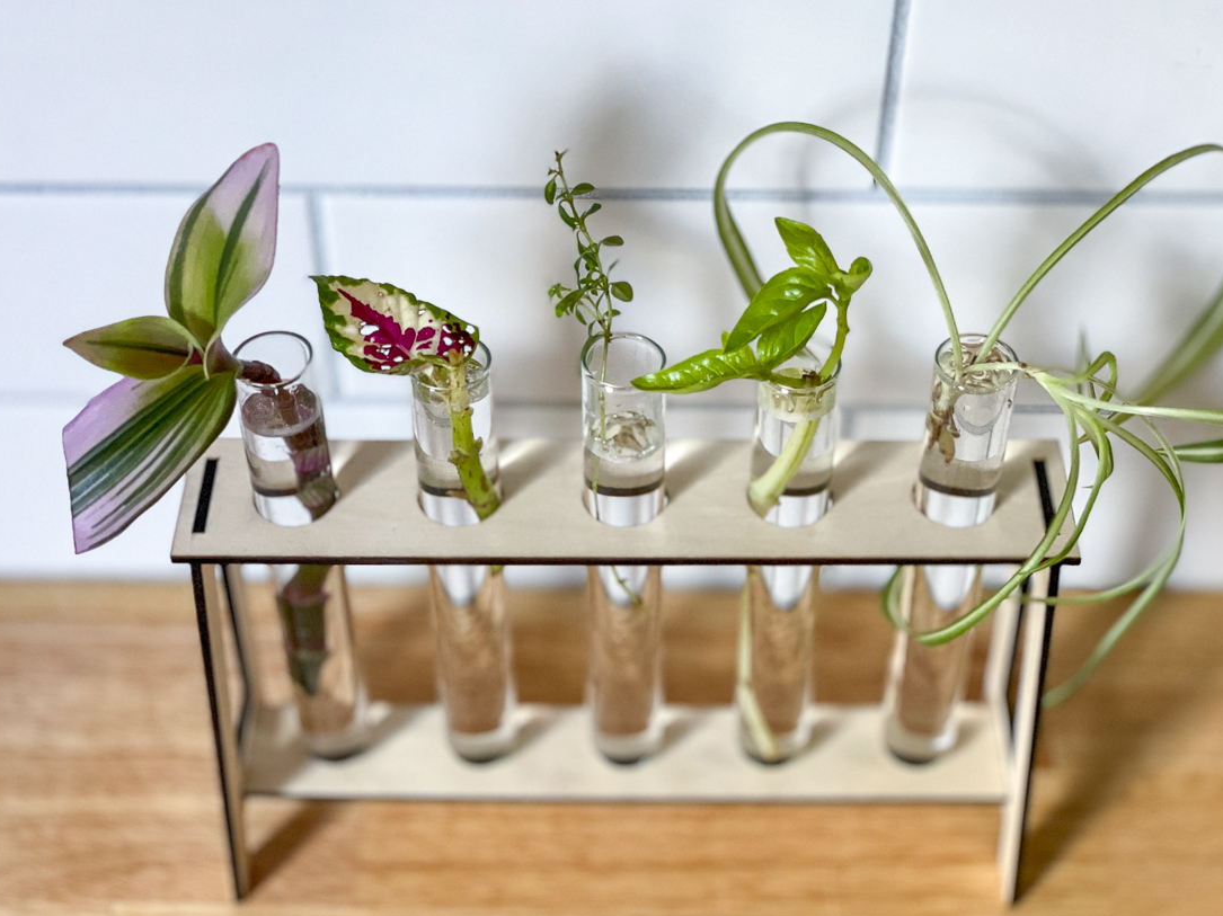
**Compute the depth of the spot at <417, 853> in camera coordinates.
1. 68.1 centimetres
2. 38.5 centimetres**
1

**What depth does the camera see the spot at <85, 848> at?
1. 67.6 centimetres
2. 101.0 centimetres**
1

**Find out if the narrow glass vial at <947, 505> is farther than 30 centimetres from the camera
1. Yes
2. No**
1

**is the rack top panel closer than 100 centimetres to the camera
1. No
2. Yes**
2

